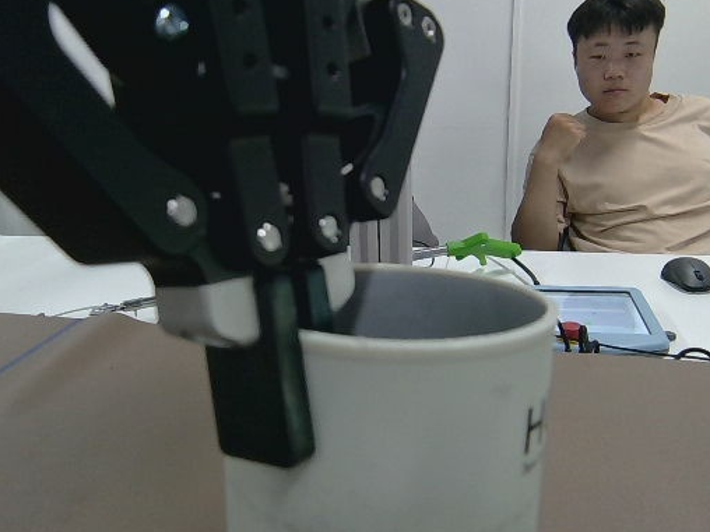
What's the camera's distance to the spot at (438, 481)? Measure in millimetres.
It's about 134 mm away.
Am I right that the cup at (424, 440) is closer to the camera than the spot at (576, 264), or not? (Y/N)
Y
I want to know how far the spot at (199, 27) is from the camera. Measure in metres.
It's 0.12 m away.
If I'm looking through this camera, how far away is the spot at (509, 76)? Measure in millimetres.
2349 mm or so.
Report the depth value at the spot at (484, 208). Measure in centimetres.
Depth: 250 cm.
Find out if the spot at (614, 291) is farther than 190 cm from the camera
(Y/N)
N
